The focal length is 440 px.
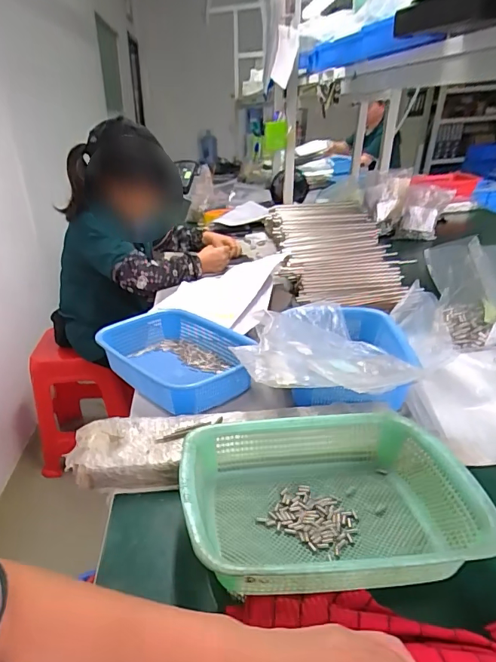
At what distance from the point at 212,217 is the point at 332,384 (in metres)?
1.325

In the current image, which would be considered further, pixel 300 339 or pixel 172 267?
pixel 172 267

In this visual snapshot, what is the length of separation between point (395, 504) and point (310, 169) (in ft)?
7.995

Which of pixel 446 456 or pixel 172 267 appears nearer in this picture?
pixel 446 456

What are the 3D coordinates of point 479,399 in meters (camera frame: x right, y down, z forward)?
(0.349, 0.112, 0.728)

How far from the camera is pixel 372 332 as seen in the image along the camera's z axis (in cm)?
88.2

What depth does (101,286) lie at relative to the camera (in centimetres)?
124.3

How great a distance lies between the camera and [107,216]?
1213 mm

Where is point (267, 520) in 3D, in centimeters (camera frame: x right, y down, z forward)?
(2.2, 22.5, 49.9)

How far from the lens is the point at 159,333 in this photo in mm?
901

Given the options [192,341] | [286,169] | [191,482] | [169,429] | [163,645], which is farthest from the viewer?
[286,169]

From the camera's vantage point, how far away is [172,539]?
46.5cm

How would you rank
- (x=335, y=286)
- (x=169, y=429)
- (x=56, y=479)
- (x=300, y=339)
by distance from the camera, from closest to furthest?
(x=169, y=429)
(x=300, y=339)
(x=335, y=286)
(x=56, y=479)

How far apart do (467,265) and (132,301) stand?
0.806m

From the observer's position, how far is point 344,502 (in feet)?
1.747

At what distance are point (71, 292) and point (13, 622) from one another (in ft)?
3.738

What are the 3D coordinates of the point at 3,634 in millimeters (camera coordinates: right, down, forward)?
(-181, 225, 274)

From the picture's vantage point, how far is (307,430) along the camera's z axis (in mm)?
571

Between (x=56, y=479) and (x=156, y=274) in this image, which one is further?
(x=56, y=479)

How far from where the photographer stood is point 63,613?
0.294 meters

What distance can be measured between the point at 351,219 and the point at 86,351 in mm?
884

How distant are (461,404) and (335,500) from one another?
0.297 meters

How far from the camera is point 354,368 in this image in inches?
26.52
